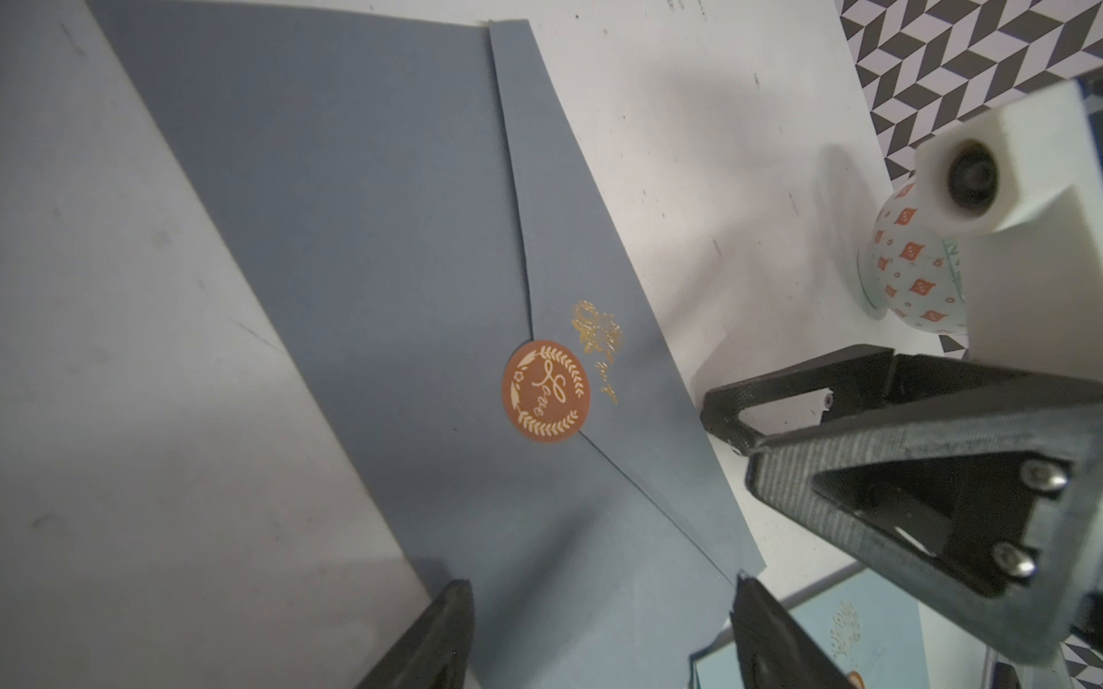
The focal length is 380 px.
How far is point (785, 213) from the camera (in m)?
0.244
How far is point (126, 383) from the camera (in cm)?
7.5
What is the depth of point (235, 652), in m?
0.078
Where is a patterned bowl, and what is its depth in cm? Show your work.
Pixel: (909, 266)
Endpoints: (899, 188), (916, 328)
Size in the image = √((916 - 899)² + (328 - 188)²) = 141 px
Physical size ≈ 9.4 cm
Distance from the camera = focal length · physical size / size in the image = 380 · 9.4 / 141 = 25.3 cm
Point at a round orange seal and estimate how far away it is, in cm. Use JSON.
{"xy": [546, 383], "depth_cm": 12.7}
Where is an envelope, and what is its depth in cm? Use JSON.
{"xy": [373, 144], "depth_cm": 10.8}
